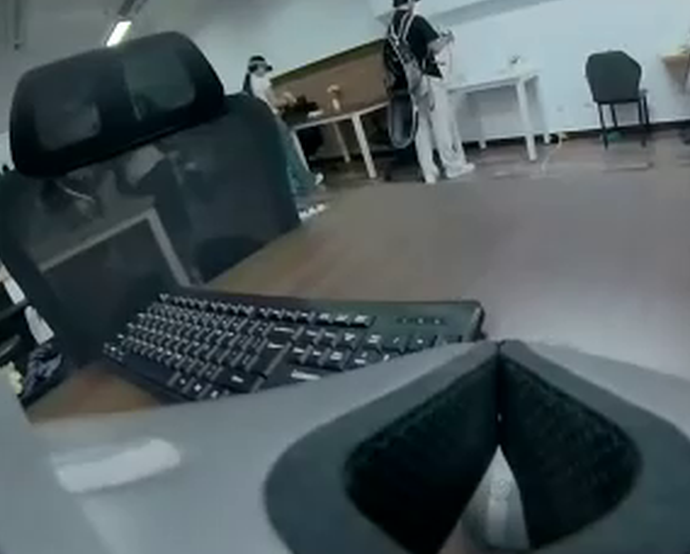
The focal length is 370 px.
Pixel <312, 234> is at a depth of 0.6 metres.
Pixel <317, 27> lies at roughly 4.2 metres from the camera.
The distance of pixel <312, 234> from pixel <555, 161> is about 2.8 metres.
